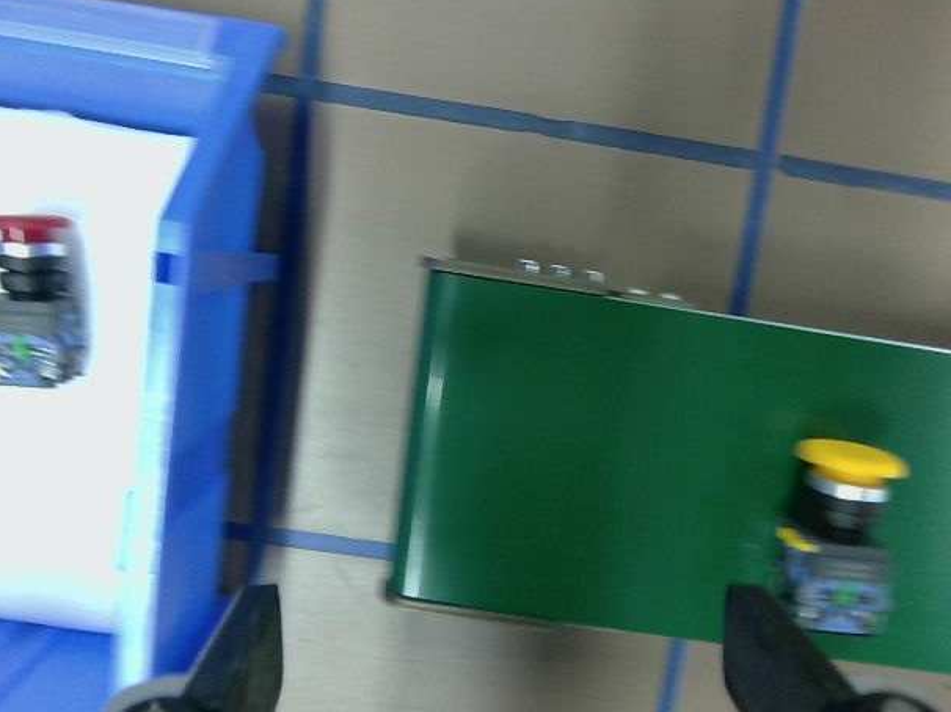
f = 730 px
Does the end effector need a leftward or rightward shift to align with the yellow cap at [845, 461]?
right

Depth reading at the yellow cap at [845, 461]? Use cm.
approximately 31.2 cm

